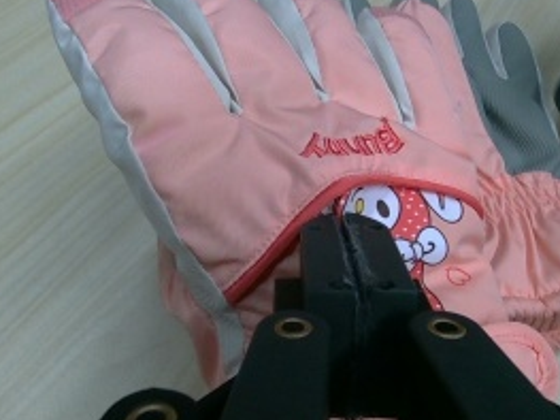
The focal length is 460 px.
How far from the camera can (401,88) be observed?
0.571 feet

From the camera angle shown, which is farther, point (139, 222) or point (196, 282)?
point (139, 222)

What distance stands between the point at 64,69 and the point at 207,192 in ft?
0.597

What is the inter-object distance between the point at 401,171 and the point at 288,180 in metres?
0.039

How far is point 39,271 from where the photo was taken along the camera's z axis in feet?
0.662

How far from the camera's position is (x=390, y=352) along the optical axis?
81 millimetres

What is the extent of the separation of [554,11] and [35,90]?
0.346 metres

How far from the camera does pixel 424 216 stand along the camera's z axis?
13.9 cm

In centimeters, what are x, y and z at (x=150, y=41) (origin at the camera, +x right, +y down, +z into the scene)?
(-3.8, -5.0, 13.9)

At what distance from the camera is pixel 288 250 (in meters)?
0.118

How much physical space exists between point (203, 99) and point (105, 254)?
0.104 meters

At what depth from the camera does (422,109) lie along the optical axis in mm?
172

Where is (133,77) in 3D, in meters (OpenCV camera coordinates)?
(-0.040, -0.036, 0.128)

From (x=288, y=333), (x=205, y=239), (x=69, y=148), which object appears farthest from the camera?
(x=69, y=148)

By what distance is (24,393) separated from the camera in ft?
0.586

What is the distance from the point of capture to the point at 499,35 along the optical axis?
27.9cm

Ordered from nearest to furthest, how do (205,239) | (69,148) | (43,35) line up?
1. (205,239)
2. (69,148)
3. (43,35)

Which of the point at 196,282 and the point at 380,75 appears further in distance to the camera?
the point at 380,75

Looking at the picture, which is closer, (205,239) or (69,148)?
(205,239)

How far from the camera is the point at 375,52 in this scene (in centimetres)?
18.2

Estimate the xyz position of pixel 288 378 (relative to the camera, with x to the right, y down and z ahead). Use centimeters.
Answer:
(0.1, 2.3, 6.1)

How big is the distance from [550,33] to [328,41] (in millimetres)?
233

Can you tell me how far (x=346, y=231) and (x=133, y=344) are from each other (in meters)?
0.123
